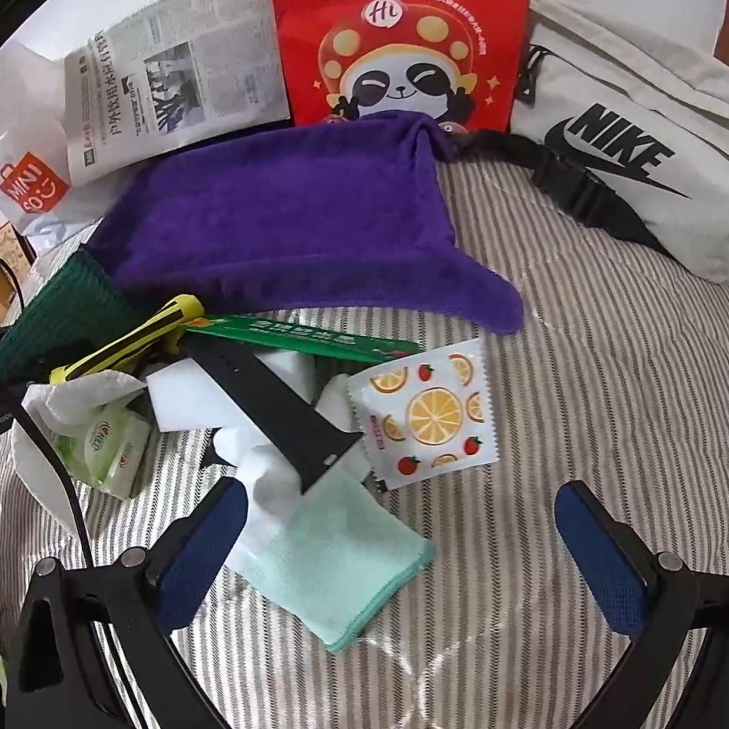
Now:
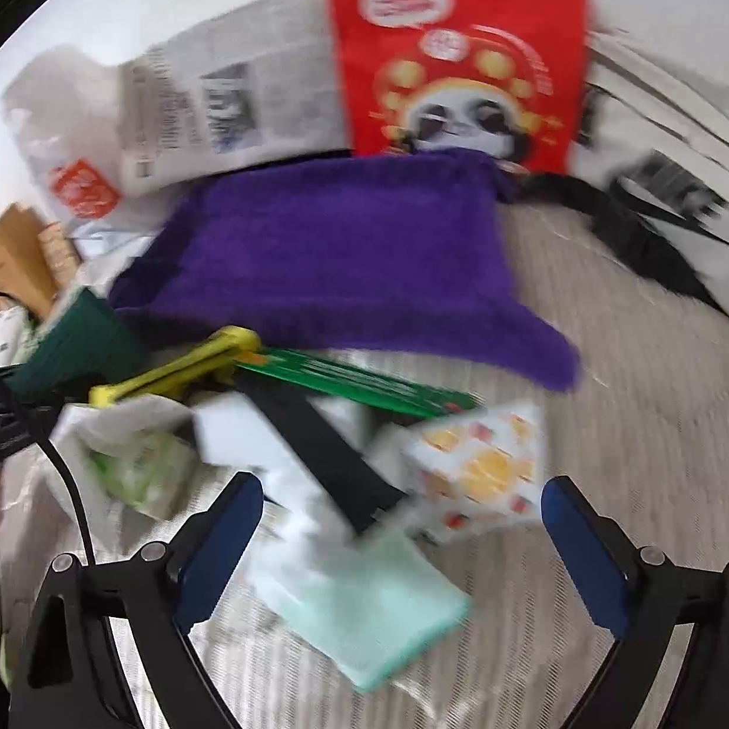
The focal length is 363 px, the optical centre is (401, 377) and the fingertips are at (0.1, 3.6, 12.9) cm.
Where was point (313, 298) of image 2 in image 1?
[257, 264]
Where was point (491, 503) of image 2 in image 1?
[443, 445]
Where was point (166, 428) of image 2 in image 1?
[122, 403]
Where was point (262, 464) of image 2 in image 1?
[215, 425]
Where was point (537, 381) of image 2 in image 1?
[483, 326]
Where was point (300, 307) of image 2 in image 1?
[245, 272]
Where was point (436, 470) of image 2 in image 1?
[385, 415]
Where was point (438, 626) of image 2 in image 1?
[403, 577]
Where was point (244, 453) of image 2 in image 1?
[198, 416]
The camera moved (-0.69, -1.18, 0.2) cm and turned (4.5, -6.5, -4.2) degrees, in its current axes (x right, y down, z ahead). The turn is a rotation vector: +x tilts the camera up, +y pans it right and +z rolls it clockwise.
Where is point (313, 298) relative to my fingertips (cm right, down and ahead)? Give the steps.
In image 1: (257, 264)
Lens distortion: too large to triangulate
Depth ~ 20.9 cm
Right of the camera ~ -5.3 cm
Down from the camera ~ -4.7 cm
From the fingertips = (right, down, depth) - fingertips = (-5.3, -4.7, 20.9) - (0.1, 3.6, 12.9) = (-5.4, -8.3, 8.0) cm
Would the fingertips close on that exact spot? no
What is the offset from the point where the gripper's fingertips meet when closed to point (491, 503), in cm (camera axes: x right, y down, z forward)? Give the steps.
In image 1: (443, 445)
Lens distortion: too large to triangulate
Depth ~ 15.9 cm
Right of the camera ~ 4.2 cm
Down from the camera ~ 5.9 cm
From the fingertips = (right, down, depth) - fingertips = (4.2, 5.9, 15.9) - (0.1, 3.6, 12.9) = (4.1, 2.3, 3.0) cm
Would the fingertips close on that exact spot? no
